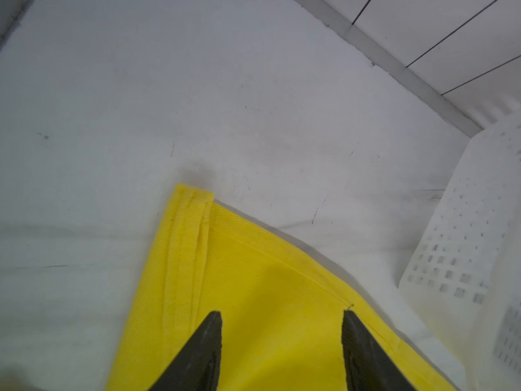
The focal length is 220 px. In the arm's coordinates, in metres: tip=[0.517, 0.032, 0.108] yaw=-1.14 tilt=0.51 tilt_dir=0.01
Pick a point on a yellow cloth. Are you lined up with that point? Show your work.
Yellow cloth: at (219, 264)
Spot straight below the gripper: (240, 256)
Error right in the image ≈ -0.018 m
Error up in the image ≈ -0.004 m
Image right, in the arm's axes = (cos(yaw), sin(yaw)) = (cos(-1.14), sin(-1.14)) = (0.418, -0.909)
Image up, in the arm's axes = (-sin(yaw), cos(yaw)) = (0.909, 0.418)
Move = error right · image right + error up · image up = -0.018 · (0.418, -0.909) + (-0.004) · (0.909, 0.418) = (-0.011, 0.015) m
Target = tip + move = (0.517, 0.032) + (-0.011, 0.015) = (0.506, 0.047) m
Distance to move = √((-0.011)² + 0.015²) = 0.019 m
Lined up (within 0.02 m)? 0.019 < 0.02, so yes
